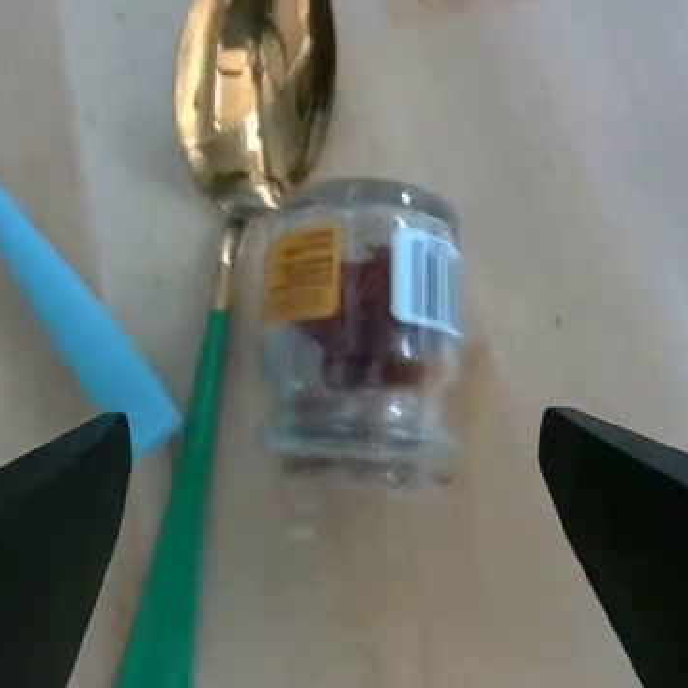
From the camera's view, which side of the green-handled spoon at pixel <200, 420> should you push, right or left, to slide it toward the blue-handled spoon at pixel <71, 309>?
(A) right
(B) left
(A)
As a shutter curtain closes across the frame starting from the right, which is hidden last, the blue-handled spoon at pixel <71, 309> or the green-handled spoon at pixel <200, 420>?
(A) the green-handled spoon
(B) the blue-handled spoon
(B)
